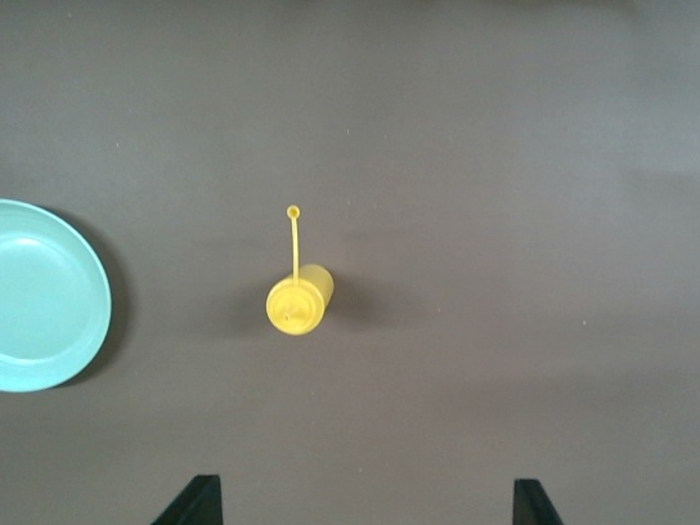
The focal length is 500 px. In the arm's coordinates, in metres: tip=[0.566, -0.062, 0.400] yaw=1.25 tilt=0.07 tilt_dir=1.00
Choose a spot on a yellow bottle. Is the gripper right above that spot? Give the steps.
Yellow bottle: at (300, 305)
Where the gripper would land: (367, 315)
Error right in the picture ≈ -0.053 m
Error up in the picture ≈ 0.031 m
Picture right, in the arm's axes = (cos(yaw), sin(yaw)) = (cos(1.25), sin(1.25)) = (0.315, 0.949)
Picture up, in the arm's axes = (-sin(yaw), cos(yaw)) = (-0.949, 0.315)
Move = error right * picture right + error up * picture up = -0.053 * (0.315, 0.949) + 0.031 * (-0.949, 0.315) = (-0.046, -0.041) m
Target = tip + move = (0.566, -0.062) + (-0.046, -0.041) = (0.520, -0.103) m
Length of the move = sqrt((-0.046)^2 + (-0.041)^2) = 0.062 m
Lined up (within 0.02 m)? 0.062 >= 0.02, so no
